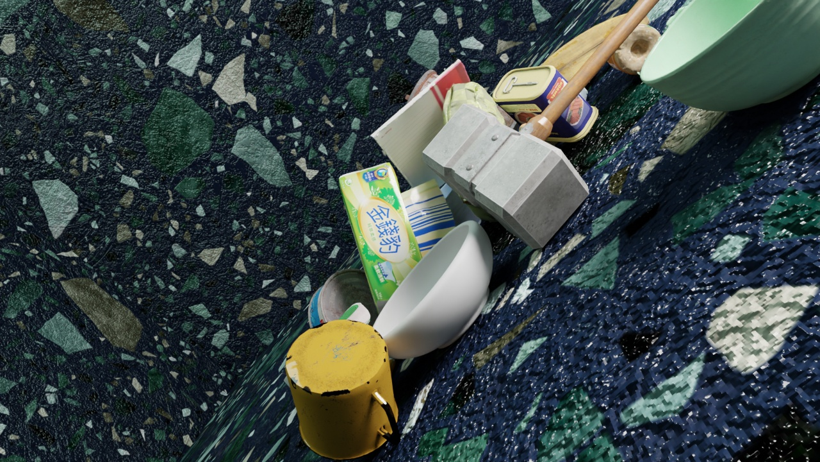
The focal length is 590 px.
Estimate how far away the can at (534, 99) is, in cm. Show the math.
Edges: (509, 71), (583, 137)
Actual size ≈ 13.3 cm
Size in pixels = sqrt((583 - 509)^2 + (137 - 71)^2) = 99 px
Depth = focal length * actual size / size in pixels = 590 * 13.3 / 99 = 79.3 cm
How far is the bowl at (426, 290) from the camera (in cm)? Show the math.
Edges: (490, 241), (388, 354)
Actual size ≈ 16.5 cm
Size in pixels = sqrt((490 - 388)^2 + (354 - 241)^2) = 152 px
Depth = focal length * actual size / size in pixels = 590 * 16.5 / 152 = 64.0 cm
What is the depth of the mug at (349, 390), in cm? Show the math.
Edges: (342, 320), (342, 459)
Actual size ≈ 13.4 cm
Size in pixels = 459 - 320 = 139 px
Depth = focal length * actual size / size in pixels = 590 * 13.4 / 139 = 56.9 cm
